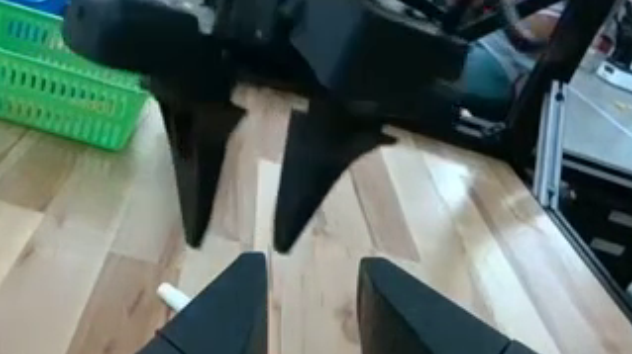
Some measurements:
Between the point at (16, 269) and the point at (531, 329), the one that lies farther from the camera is the point at (531, 329).
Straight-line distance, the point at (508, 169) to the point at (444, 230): 0.251 m.
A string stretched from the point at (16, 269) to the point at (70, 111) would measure 0.160 m.
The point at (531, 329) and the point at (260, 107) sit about 0.348 m from each other.
